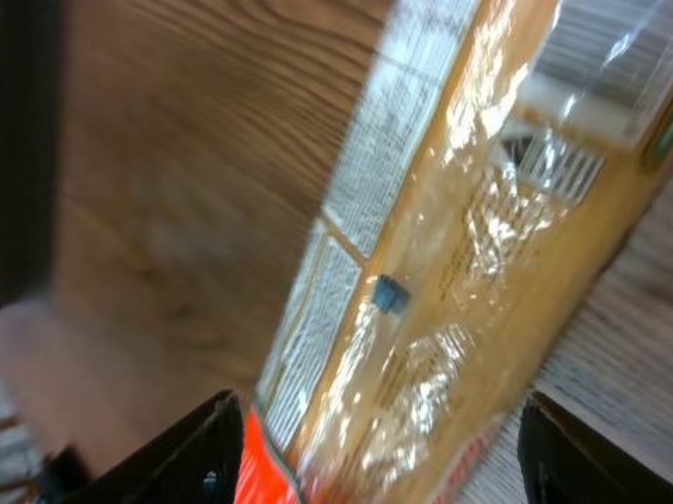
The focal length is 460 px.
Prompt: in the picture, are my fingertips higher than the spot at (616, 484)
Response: yes

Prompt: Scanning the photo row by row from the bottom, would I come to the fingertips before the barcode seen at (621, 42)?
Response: yes

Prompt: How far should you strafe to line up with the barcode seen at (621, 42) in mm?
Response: 47 millimetres to the right

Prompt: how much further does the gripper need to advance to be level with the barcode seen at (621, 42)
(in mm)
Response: 25 millimetres

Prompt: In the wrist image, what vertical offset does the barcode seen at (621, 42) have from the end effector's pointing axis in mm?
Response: 71 millimetres up

